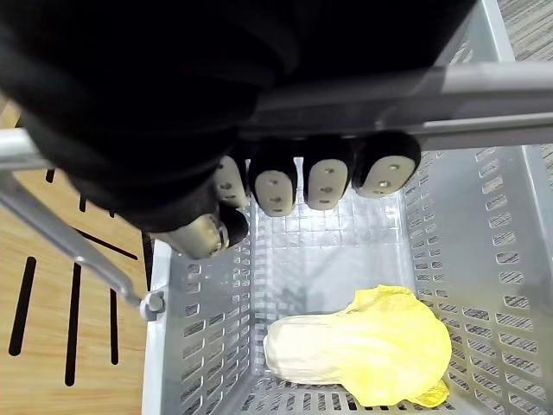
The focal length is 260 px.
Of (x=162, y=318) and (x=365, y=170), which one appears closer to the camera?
(x=365, y=170)

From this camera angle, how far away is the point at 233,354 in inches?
10.90

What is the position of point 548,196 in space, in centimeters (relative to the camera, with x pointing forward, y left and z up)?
(14.7, -16.1, 1.2)

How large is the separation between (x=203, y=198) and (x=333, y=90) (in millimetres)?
45

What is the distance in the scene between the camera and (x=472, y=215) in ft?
0.682

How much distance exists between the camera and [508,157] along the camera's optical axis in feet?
0.543

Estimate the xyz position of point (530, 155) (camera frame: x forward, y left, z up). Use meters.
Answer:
(0.155, -0.157, 0.038)

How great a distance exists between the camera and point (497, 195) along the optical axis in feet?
0.586

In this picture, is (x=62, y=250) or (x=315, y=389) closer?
(x=62, y=250)

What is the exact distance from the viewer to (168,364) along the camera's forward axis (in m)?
0.167

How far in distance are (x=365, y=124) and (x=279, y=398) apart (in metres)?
0.281

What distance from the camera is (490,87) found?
0.205ft

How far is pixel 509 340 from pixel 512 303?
28 millimetres

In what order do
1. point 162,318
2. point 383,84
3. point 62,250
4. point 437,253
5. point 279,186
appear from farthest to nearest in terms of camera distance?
point 437,253 → point 162,318 → point 62,250 → point 279,186 → point 383,84

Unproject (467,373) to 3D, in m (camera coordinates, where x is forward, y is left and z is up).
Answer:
(0.225, -0.172, -0.136)

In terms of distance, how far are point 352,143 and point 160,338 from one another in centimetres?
16.1

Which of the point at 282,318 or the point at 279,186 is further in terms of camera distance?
the point at 282,318

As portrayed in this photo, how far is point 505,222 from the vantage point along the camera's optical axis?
17.2 centimetres

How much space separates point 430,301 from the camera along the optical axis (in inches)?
10.94

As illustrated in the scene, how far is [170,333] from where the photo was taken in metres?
0.172

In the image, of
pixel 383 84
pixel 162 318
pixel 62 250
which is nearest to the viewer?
pixel 383 84

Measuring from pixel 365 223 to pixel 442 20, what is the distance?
1.026 ft

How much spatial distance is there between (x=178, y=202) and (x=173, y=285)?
0.127 m
